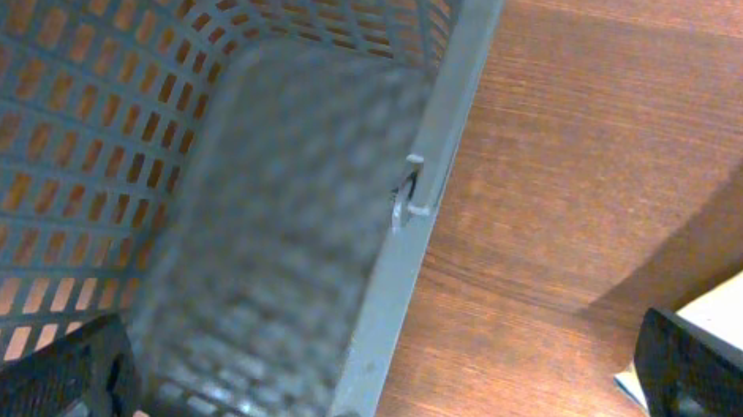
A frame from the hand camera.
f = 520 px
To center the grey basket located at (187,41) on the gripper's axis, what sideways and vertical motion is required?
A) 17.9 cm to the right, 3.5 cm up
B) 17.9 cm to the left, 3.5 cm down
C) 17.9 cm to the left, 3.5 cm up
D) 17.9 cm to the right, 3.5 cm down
B) 17.9 cm to the left, 3.5 cm down
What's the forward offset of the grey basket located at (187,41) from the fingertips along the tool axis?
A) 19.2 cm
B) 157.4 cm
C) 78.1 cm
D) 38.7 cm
D) 38.7 cm
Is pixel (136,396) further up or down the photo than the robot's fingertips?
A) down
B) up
A) down
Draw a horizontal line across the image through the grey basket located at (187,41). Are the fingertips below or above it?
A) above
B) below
B) below
